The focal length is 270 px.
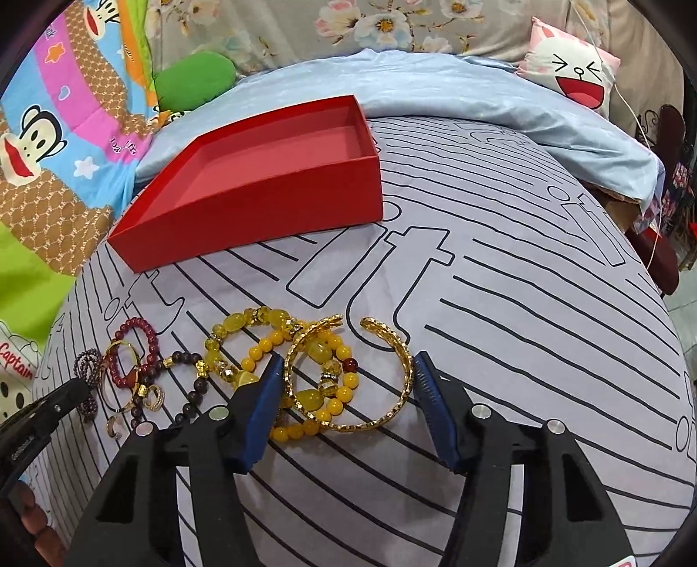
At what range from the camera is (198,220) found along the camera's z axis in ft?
0.551

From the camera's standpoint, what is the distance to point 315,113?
307 mm

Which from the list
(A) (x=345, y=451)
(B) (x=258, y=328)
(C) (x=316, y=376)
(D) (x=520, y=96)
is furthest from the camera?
(D) (x=520, y=96)

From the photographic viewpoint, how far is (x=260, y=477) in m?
0.099

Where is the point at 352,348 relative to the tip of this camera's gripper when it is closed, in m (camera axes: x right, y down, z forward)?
(0.000, -0.009, 0.005)

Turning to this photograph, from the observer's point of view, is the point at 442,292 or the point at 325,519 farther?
the point at 442,292

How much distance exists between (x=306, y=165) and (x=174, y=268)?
0.168 metres

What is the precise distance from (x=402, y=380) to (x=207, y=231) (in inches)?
6.57

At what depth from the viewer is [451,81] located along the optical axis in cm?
40.2

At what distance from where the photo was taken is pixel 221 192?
15.2 centimetres

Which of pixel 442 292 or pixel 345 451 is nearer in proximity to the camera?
pixel 345 451

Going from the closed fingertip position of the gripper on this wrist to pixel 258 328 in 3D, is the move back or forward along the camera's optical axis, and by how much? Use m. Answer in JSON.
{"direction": "forward", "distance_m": 0.020}

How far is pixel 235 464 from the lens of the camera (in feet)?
0.194

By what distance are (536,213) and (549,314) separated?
9.8 centimetres

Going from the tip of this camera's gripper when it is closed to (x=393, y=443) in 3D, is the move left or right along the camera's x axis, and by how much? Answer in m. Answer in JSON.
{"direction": "right", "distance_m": 0.018}

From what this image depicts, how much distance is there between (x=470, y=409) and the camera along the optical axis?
0.073m

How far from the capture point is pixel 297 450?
0.107 metres

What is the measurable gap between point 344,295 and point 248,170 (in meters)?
0.229

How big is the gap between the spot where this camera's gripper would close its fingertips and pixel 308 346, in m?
0.024

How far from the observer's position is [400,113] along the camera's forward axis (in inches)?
12.59

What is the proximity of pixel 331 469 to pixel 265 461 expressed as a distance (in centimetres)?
3.2

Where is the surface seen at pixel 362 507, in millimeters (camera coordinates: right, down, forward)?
(5, 90, 87)

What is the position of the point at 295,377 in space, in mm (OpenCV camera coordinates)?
(-27, 42, 129)

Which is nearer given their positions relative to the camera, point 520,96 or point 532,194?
point 532,194

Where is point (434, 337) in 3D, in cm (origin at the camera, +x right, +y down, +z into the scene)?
(4.2, 2.2, 13.0)

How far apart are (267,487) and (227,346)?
8.3cm

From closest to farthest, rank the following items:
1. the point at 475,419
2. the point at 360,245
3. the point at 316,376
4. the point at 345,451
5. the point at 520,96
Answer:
1. the point at 475,419
2. the point at 345,451
3. the point at 316,376
4. the point at 360,245
5. the point at 520,96
